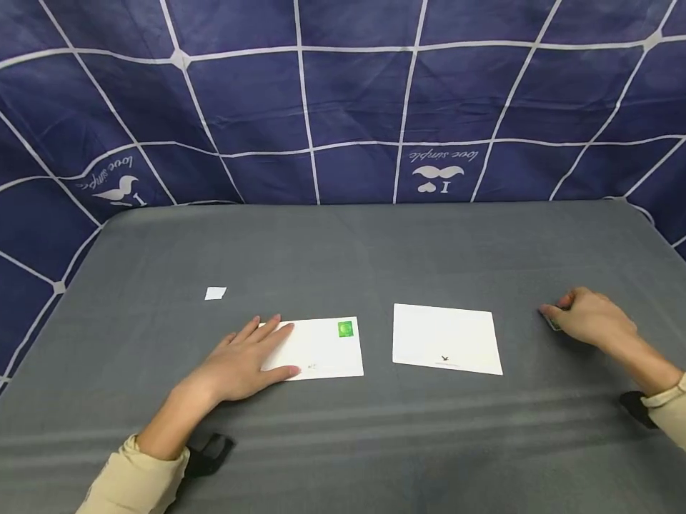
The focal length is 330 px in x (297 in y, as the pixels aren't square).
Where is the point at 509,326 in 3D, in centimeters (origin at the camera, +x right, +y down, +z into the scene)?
(23.7, 11.0, 47.1)

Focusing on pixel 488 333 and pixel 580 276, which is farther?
pixel 580 276

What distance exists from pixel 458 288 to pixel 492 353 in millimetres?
116

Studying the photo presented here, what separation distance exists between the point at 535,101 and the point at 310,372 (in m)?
0.529

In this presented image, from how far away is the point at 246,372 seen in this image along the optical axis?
0.364m

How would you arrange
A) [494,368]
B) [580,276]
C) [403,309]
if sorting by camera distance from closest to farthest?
1. [494,368]
2. [403,309]
3. [580,276]

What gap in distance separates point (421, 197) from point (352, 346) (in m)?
0.364

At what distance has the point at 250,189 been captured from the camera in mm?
614

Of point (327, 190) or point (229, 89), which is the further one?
point (327, 190)

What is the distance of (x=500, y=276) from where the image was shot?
0.535 metres

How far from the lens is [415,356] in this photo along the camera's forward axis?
44.1 centimetres

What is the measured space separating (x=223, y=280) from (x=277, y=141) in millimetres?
264

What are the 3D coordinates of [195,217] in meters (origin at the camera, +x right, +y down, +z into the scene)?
(-0.283, -0.085, 0.625)

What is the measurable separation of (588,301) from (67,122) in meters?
0.760

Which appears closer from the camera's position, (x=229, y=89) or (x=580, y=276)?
(x=229, y=89)

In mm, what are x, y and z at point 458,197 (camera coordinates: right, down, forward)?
(226, -130, 645)

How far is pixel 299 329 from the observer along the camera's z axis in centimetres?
46.6

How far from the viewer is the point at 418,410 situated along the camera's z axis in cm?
39.7

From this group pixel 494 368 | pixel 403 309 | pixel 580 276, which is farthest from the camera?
pixel 580 276

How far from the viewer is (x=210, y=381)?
0.335 m

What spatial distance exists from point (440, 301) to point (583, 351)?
0.200m

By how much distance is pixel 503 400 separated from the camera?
406 millimetres

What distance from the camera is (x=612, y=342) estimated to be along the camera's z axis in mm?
343
